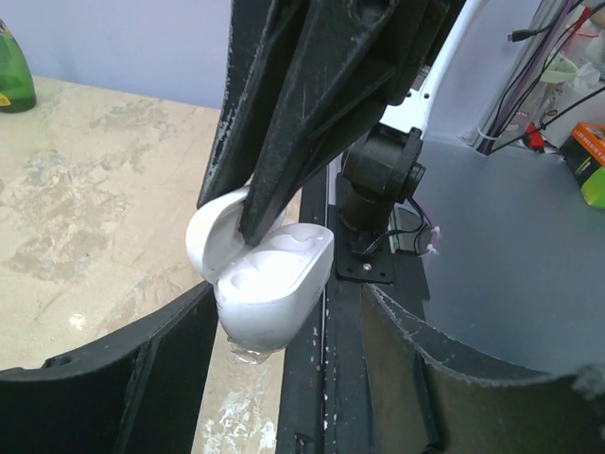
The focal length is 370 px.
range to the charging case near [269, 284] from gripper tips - 0.041m.
